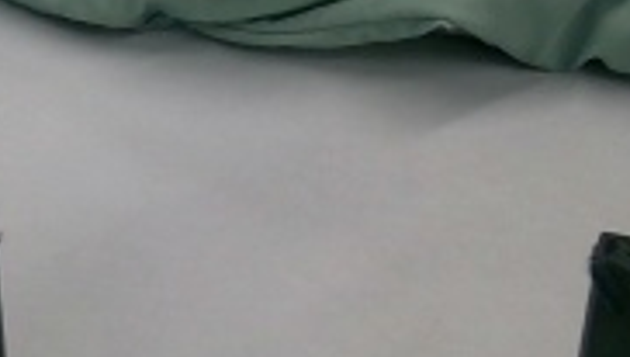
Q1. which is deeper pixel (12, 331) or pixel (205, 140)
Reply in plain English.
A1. Pixel (205, 140) is the farther one.

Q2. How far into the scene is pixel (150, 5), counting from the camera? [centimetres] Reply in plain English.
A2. Estimated at 22.3 cm.

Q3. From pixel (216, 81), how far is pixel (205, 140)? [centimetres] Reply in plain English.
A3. Roughly 2.6 cm.

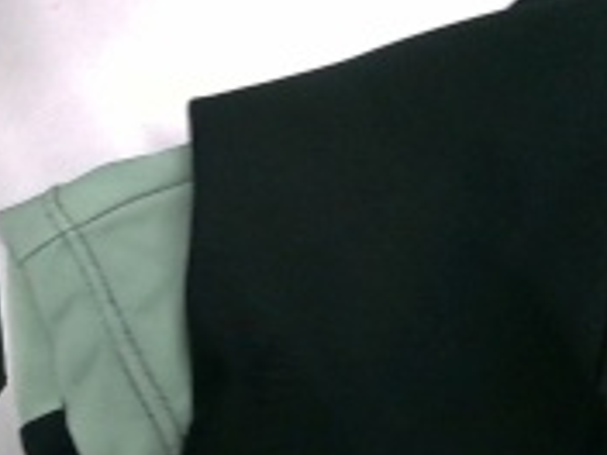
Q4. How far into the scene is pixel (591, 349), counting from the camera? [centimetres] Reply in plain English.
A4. Estimated at 12.2 cm.

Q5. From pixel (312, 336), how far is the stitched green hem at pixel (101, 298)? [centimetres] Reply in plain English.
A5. Roughly 4.0 cm.

